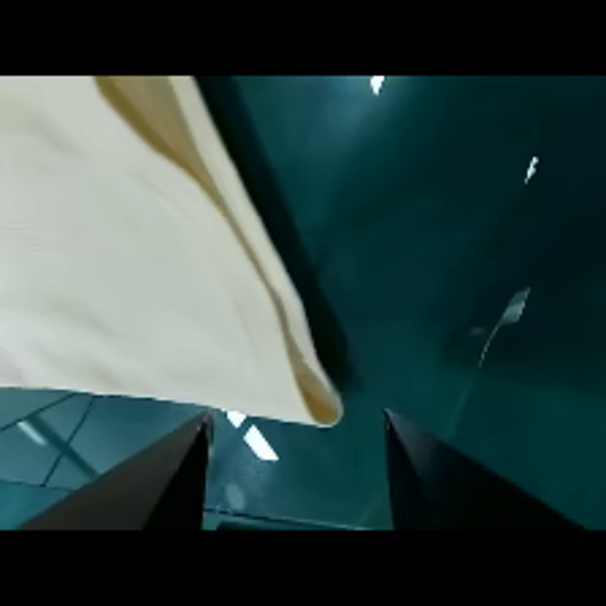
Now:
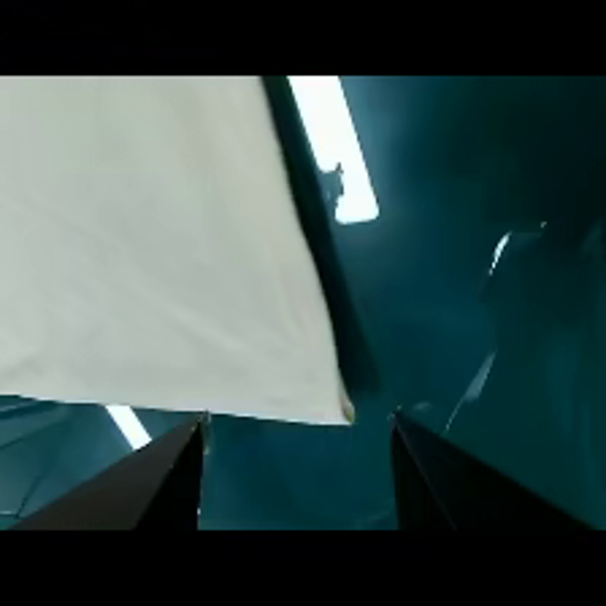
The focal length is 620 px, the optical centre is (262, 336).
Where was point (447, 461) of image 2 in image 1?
on the gripper
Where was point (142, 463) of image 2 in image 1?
on the gripper
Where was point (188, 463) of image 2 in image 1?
on the gripper
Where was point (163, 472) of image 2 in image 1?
on the gripper
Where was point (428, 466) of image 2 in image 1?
on the gripper
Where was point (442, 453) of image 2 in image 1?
on the gripper
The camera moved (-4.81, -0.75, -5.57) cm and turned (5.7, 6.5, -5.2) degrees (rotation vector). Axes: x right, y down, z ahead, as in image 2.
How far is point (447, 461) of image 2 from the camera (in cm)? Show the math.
In image 1: it moves with the camera, so can't triangulate
Depth ≈ 13.0 cm
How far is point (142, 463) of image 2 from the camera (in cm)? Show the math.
In image 1: it moves with the camera, so can't triangulate
Depth ≈ 13.2 cm
